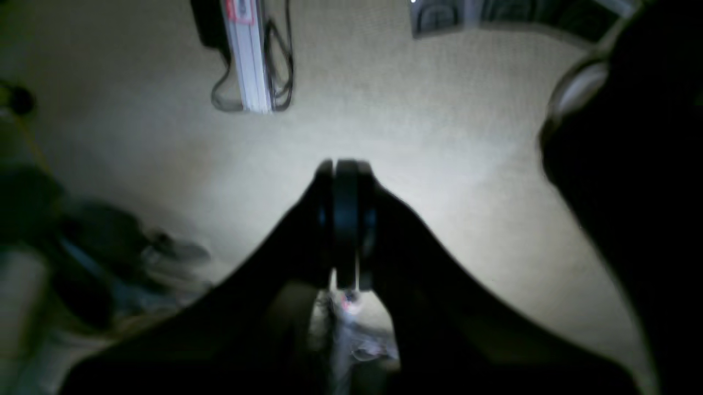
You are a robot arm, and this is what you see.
Depth to the surface at (347, 221), please. Answer in inches. -> 3.7 inches
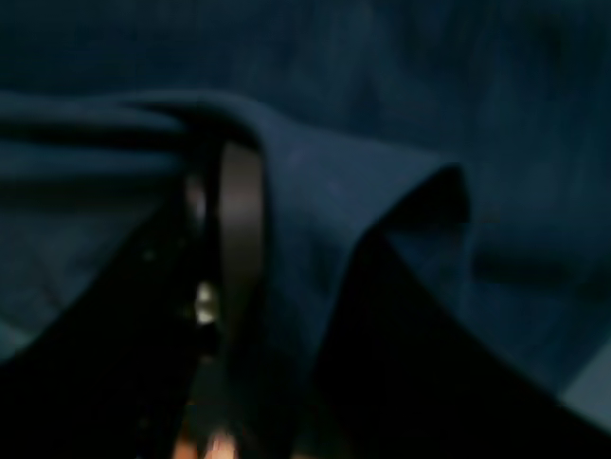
Depth to the surface at (552, 327), please. Answer in inches. -> 5.3 inches
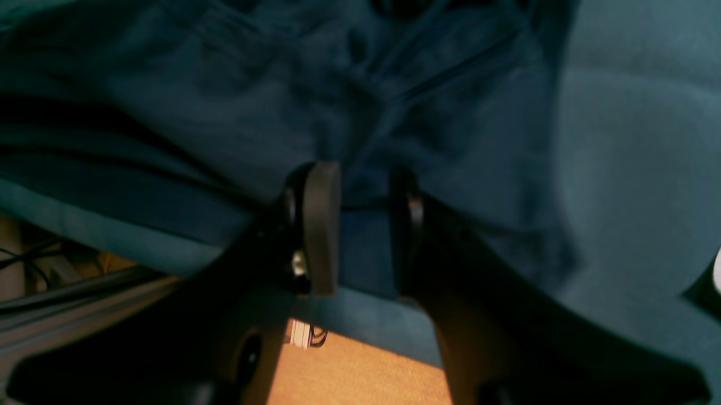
Depth to the surface at (650, 276), please. Answer in inches. -> 5.9 inches
